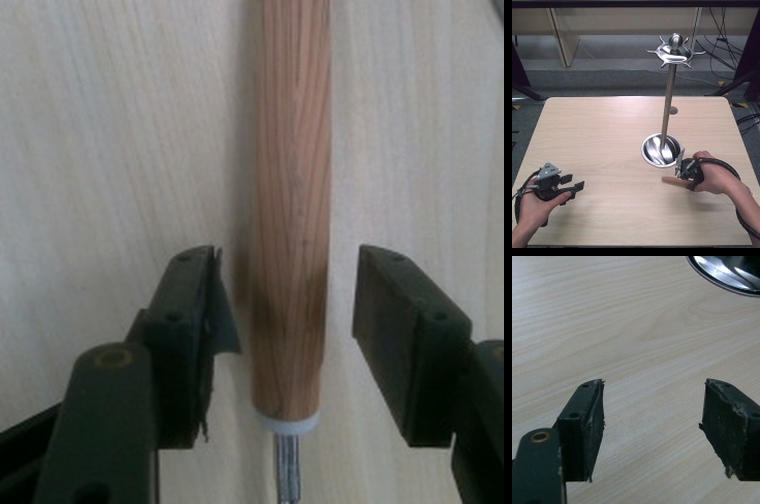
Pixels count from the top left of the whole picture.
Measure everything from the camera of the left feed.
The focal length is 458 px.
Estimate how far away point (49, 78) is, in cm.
10.9
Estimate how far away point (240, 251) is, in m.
0.127
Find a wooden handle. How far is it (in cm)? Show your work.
Position in the image: (288, 198)
Endpoints: (255, 209), (329, 212)
Apparent size = √((329 − 255)² + (212 − 209)²) = 74 px
Actual size ≈ 1.5 cm
Depth = focal length × actual size / apparent size = 458 × 1.5 / 74 = 9.3 cm
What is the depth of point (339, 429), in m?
0.147
